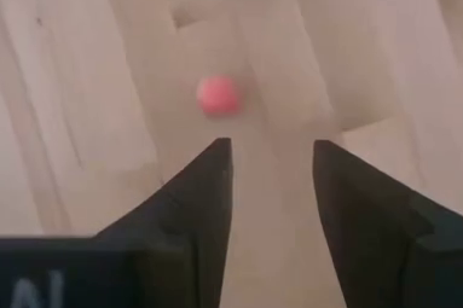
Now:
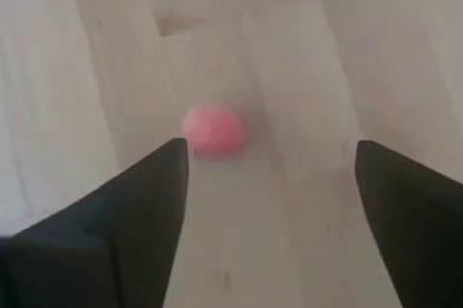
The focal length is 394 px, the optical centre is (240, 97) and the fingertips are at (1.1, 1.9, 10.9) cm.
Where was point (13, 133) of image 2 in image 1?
[64, 104]
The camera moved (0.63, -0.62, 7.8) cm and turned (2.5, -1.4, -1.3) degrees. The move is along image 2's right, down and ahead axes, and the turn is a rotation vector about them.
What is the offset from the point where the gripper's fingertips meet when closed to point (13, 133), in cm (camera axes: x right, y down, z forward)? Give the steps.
In image 1: (64, 104)
Lens distortion: small
Without the rotation = (64, 104) rotated by (-2.5, 1.4, 1.3) degrees = (75, 117)
Parallax in x = 75 − 13 = 62 px
Pixels from centre = 75 − 240 = -165 px
Depth = (focal length × move right − pixels from centre × move ahead) ÷ parallax = (394 × 0.63 − (-165) × 7.8) ÷ 62 = (248.22 − (-1287)) ÷ 62 = 1535.22 ÷ 62 = 24.8 cm
Right of the camera = (x − centre x) × depth ÷ focal length = (13 − 240) × 24.8 ÷ 394 = -14.3 cm
Down from the camera = (y − centre y) × depth ÷ focal length = (133 − 97) × 24.8 ÷ 394 = 2.3 cm
Offset = (right, down, depth) − fingertips = (-14.3, 2.3, 24.8) − (1.1, 1.9, 10.9) = (-15.4, 0.4, 13.9) cm
Between the fingers? no
